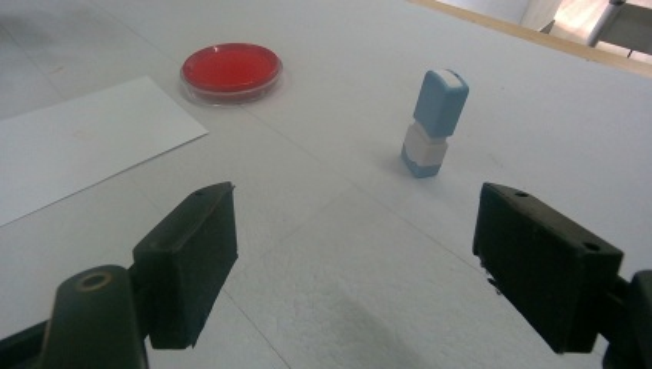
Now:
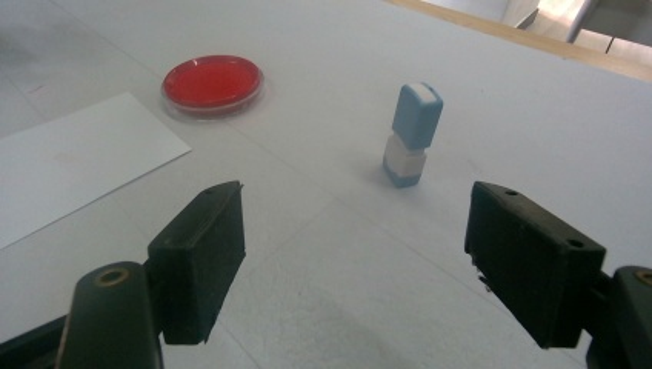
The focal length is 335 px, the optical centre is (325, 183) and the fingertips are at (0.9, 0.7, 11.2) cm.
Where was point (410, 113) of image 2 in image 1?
[434, 99]
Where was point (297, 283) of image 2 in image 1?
[313, 266]
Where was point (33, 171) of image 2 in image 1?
[50, 146]
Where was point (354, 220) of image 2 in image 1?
[372, 207]
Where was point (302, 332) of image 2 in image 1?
[316, 315]
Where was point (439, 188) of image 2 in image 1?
[458, 180]
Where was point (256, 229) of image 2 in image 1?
[271, 211]
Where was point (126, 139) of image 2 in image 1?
[143, 119]
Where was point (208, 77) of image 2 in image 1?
[227, 63]
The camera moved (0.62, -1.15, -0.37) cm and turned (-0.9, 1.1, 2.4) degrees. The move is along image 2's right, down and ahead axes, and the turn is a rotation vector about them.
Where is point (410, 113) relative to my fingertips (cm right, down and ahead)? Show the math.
Match in image 1: (434, 99)
Lens distortion: small
Corrected for the turn = (434, 99) rotated by (0.9, -1.1, -2.4) degrees = (424, 90)
Parallax in y = 90 − 113 = -23 px
Pixels from centre = 90 − 183 = -93 px
Depth = (focal length × move down − pixels from centre × move ahead) ÷ parallax = (335 × (-1.15) − (-93) × (-0.37)) ÷ (-23) = (-385.25 − 34.41) ÷ (-23) = -419.66 ÷ (-23) = 18.2 cm
Right of the camera = (x − centre x) × depth ÷ focal length = (410 − 325) × 18.2 ÷ 335 = 4.6 cm
Down from the camera = (y − centre y) × depth ÷ focal length = (113 − 183) × 18.2 ÷ 335 = -3.8 cm
From the fingertips = (right, down, depth) − fingertips = (4.6, -3.8, 18.2) − (0.9, 0.7, 11.2) = (3.7, -4.5, 7.0) cm
Between the fingers? no
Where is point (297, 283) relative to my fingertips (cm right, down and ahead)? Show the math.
Match in image 1: (313, 266)
Lens distortion: small
Corrected for the turn = (313, 266) rotated by (0.9, -1.1, -2.4) degrees = (310, 261)
Parallax in y = 261 − 283 = -22 px
Pixels from centre = 261 − 183 = 78 px
Depth = (focal length × move down − pixels from centre × move ahead) ÷ parallax = (335 × (-1.15) − 78 × (-0.37)) ÷ (-22) = (-385.25 − (-28.86)) ÷ (-22) = -356.39 ÷ (-22) = 16.2 cm
Right of the camera = (x − centre x) × depth ÷ focal length = (297 − 325) × 16.2 ÷ 335 = -1.4 cm
Down from the camera = (y − centre y) × depth ÷ focal length = (283 − 183) × 16.2 ÷ 335 = 4.8 cm
From the fingertips = (right, down, depth) − fingertips = (-1.4, 4.8, 16.2) − (0.9, 0.7, 11.2) = (-2.3, 4.1, 5.0) cm
Between the fingers? no
